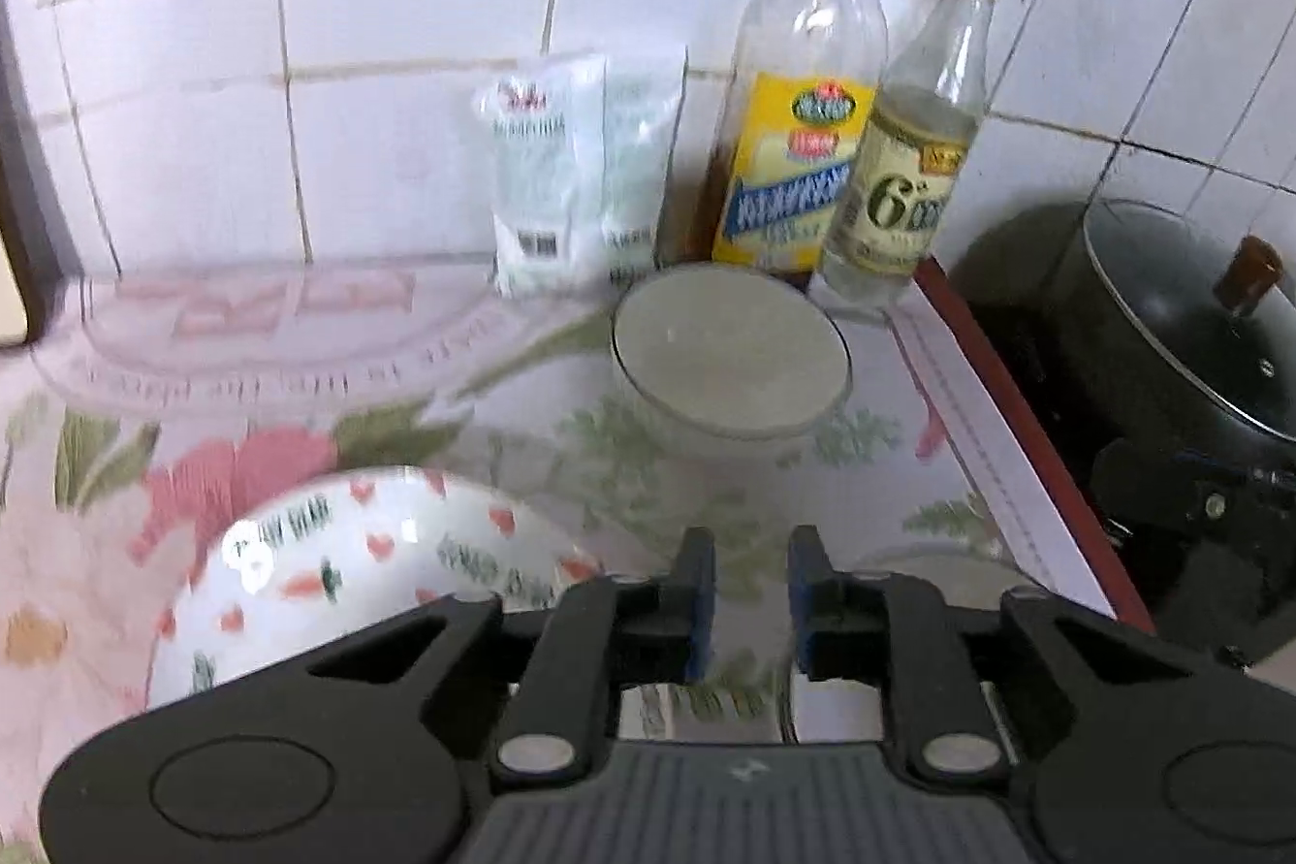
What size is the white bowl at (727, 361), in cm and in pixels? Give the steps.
Physical size ~ 12.2 cm
Edges: (614, 361), (850, 361)
Size in pixels = 850 - 614 = 236 px
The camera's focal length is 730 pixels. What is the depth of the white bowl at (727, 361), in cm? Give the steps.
Distance = focal length * physical size / size in pixels = 730 * 12.2 / 236 = 37.7 cm
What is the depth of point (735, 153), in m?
0.398
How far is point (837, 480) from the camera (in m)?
0.394
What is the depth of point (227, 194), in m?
0.357
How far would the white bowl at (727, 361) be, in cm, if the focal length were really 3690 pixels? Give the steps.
Distance = focal length * physical size / size in pixels = 3690 * 12.2 / 236 = 190.8 cm
